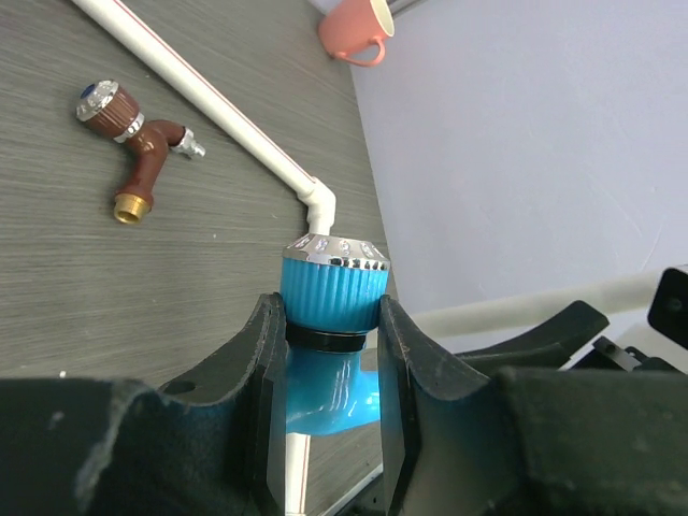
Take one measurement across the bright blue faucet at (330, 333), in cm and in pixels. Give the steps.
Physical size ≈ 6.6 cm
Edges: (324, 434), (337, 238)
Size in pixels = √((337 − 324)² + (434 − 238)²) = 196 px
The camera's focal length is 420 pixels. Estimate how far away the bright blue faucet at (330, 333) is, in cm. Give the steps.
Depth = focal length × physical size / size in pixels = 420 × 6.6 / 196 = 14.1 cm
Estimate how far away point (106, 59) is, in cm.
34.2
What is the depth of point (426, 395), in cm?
6.7
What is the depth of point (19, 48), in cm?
28.8
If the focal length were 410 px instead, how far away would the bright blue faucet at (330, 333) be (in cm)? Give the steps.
Depth = focal length × physical size / size in pixels = 410 × 6.6 / 196 = 13.8 cm
